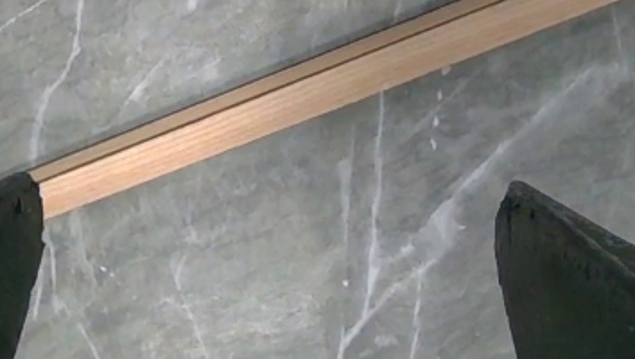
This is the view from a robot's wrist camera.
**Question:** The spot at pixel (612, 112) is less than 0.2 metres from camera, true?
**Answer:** Nope.

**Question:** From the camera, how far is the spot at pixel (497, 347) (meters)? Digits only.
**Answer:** 0.323

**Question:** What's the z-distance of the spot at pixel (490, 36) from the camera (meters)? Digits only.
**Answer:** 0.273

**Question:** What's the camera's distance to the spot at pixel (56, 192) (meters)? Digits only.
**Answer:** 0.300

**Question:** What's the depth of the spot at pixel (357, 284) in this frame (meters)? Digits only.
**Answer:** 0.322

